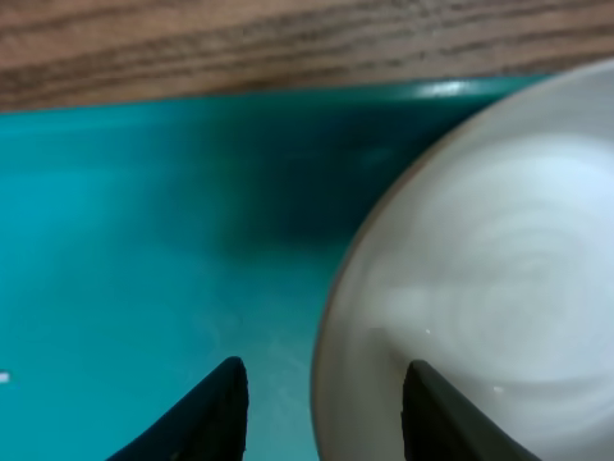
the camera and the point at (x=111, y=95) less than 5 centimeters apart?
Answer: No.
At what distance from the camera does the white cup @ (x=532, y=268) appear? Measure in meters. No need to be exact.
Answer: 0.11 meters.
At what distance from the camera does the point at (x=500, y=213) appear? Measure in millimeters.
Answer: 104 millimeters.
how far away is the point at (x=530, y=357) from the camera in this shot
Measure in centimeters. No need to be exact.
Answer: 12 centimeters.
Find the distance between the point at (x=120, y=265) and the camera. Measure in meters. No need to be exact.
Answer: 0.13 meters.
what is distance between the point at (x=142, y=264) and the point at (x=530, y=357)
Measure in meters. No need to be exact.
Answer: 0.12 meters.
